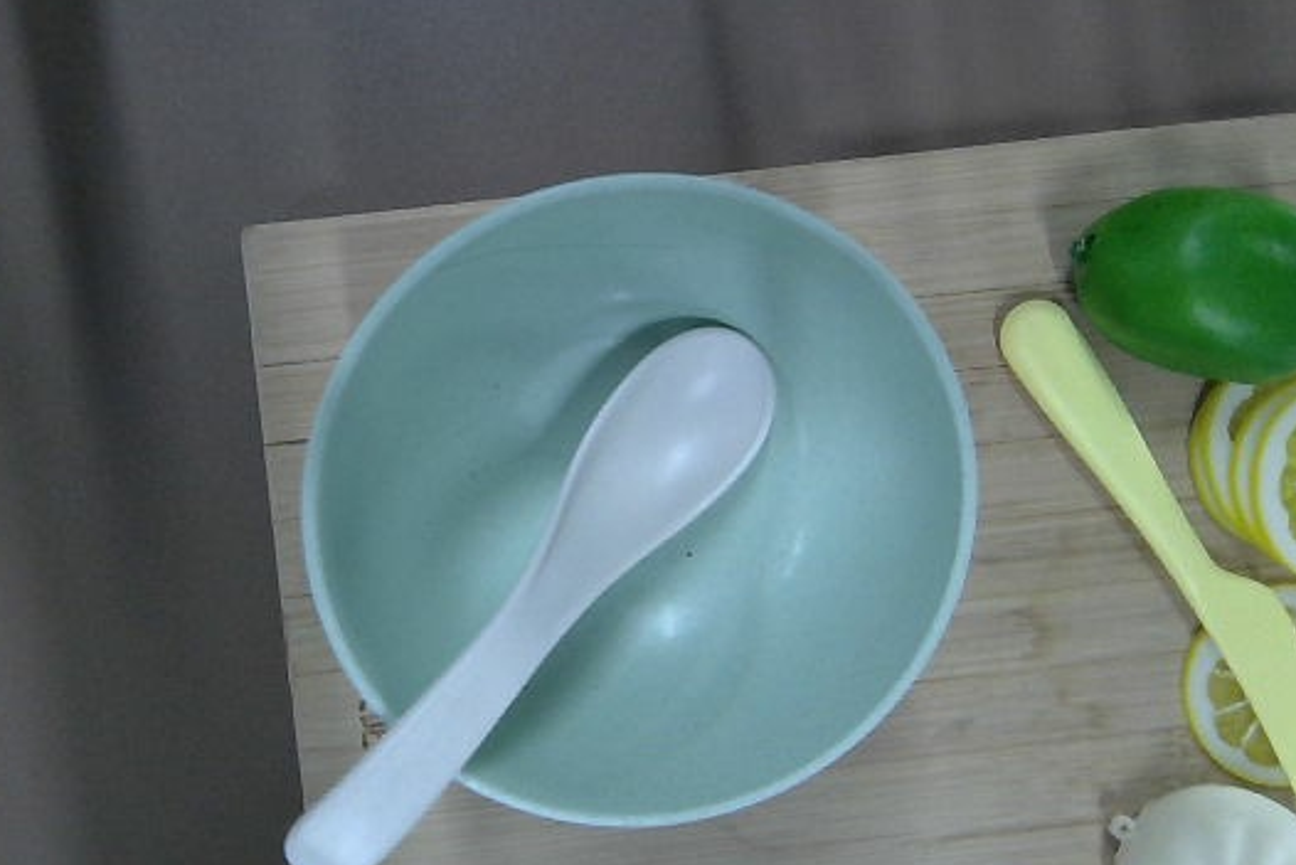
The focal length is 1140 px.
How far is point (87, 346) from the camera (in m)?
0.342
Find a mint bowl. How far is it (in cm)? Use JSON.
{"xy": [856, 513], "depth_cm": 26.3}
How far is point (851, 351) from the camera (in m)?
0.247
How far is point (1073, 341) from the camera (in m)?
0.325
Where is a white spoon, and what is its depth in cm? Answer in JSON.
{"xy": [585, 558], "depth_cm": 25.4}
